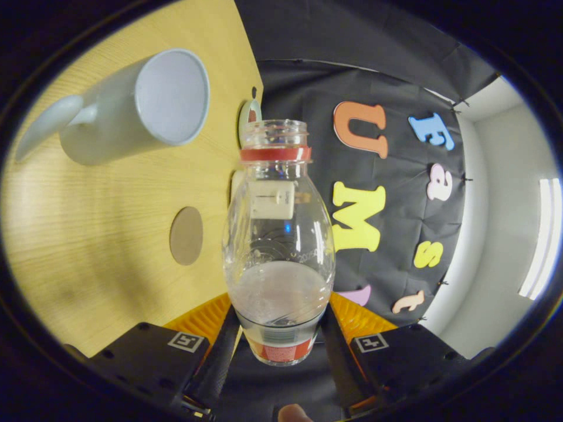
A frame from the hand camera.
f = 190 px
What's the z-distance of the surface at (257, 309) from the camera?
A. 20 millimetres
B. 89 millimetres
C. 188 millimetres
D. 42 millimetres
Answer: B. 89 millimetres
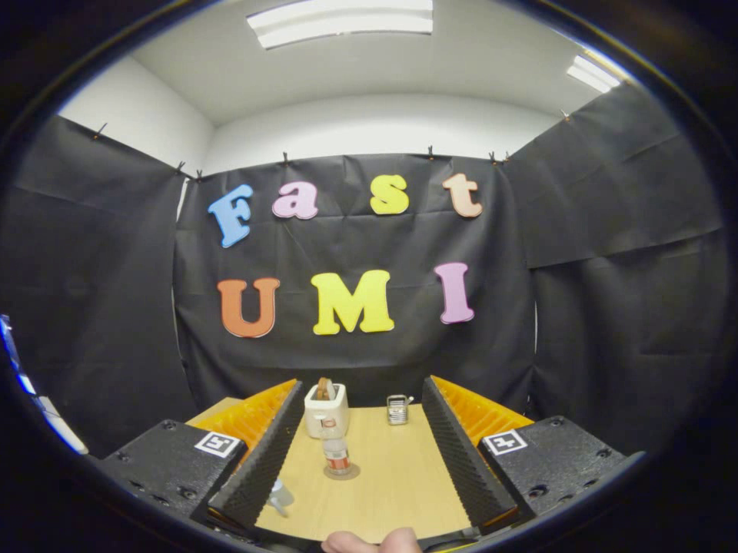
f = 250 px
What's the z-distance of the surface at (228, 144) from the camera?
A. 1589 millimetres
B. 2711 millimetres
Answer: A. 1589 millimetres
